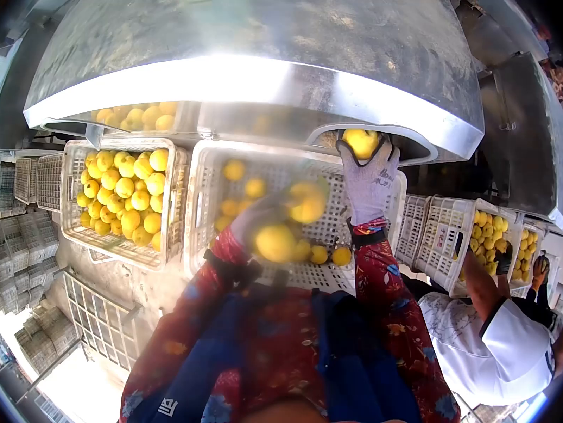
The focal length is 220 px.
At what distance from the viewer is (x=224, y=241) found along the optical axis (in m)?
0.36

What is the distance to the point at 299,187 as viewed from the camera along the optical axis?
34.5 centimetres

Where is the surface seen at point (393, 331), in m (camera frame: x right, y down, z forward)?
(0.174, 0.182, 0.262)

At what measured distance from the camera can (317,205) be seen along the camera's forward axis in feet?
1.11

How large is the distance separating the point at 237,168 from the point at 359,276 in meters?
0.54

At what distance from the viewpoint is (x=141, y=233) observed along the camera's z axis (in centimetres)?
59.9

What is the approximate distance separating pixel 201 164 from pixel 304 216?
0.32 m

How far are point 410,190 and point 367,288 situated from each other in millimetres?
1003

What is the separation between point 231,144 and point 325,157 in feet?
0.72

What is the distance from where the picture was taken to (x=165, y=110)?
1.774 ft

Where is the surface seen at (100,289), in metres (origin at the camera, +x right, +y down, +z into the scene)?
(-1.989, 0.865, 1.645)

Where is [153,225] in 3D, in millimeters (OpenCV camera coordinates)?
(-412, 44, 609)

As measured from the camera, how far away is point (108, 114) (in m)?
0.51

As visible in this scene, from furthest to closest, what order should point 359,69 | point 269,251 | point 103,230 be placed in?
1. point 103,230
2. point 269,251
3. point 359,69

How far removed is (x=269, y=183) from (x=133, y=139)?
0.47m

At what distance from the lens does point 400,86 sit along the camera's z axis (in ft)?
0.57

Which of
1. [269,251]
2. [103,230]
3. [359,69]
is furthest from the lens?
[103,230]

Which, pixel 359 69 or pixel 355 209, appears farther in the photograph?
pixel 355 209

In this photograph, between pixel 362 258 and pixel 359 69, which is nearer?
pixel 359 69

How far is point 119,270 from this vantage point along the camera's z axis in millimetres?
1652

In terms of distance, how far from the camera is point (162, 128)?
51.6 centimetres

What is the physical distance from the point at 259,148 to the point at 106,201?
546 millimetres
